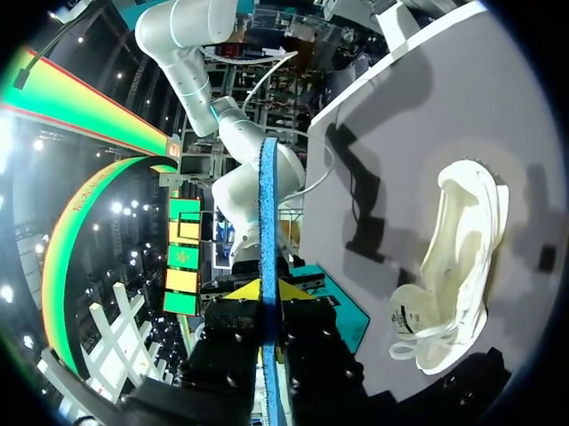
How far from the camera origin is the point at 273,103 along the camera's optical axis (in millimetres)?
2117

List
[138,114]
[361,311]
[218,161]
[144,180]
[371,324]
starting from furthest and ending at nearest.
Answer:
[144,180]
[138,114]
[218,161]
[361,311]
[371,324]

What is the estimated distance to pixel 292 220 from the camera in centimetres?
320.4

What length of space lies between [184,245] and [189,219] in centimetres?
458.0

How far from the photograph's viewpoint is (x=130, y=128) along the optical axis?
10.666ft

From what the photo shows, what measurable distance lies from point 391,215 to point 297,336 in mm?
363

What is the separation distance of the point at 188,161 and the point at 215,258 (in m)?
5.094

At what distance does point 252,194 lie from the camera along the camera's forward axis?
325 mm

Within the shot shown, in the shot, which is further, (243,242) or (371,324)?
(371,324)

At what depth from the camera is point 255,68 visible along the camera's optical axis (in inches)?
78.26

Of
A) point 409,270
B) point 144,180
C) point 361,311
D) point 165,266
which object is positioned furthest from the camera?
point 165,266

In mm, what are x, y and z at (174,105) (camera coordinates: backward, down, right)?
(-5155, -3826, -3679)

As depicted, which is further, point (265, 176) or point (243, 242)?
point (243, 242)

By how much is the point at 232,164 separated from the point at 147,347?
21.135 ft

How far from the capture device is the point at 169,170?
553.4 cm

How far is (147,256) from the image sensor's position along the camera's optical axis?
5226 millimetres

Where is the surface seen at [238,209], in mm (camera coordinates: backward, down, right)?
(-324, -5, -69)

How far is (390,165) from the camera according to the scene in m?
0.344

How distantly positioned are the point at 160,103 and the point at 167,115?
21.75 inches

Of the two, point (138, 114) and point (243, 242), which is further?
point (138, 114)

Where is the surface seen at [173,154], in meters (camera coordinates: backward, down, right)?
(-5.467, -1.956, -3.531)

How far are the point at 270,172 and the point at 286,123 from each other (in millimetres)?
2600

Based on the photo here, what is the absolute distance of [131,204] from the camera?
437.2 centimetres
